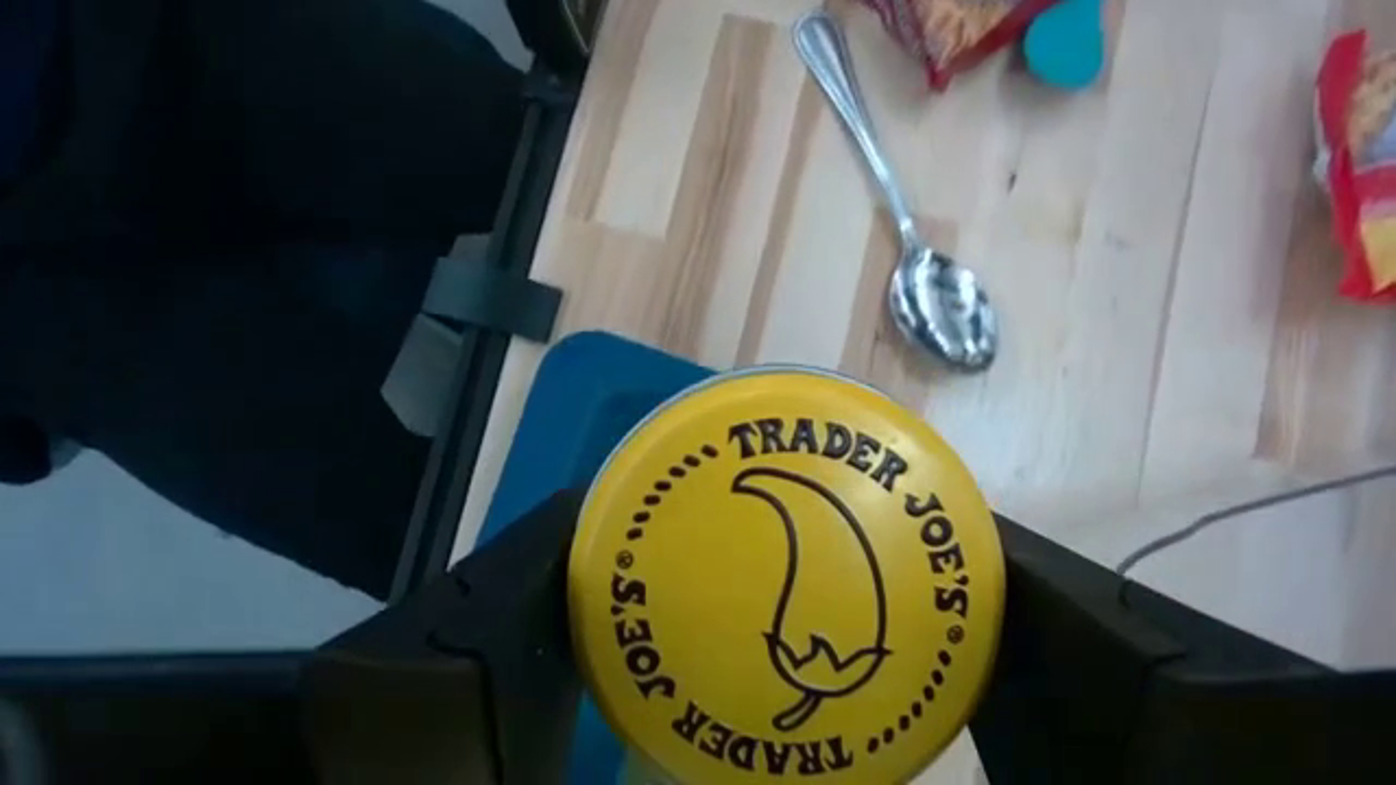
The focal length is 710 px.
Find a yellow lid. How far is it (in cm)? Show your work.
Pixel: (788, 565)
Edges: (570, 576), (1002, 576)
Size in the image = 1002 − 570 = 432 px
Real size ≈ 4.7 cm
Distance from the camera = focal length × real size / size in the image = 710 × 4.7 / 432 = 7.7 cm
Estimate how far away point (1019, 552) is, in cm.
8.0
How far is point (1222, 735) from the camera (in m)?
0.051
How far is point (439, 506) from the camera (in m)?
0.303
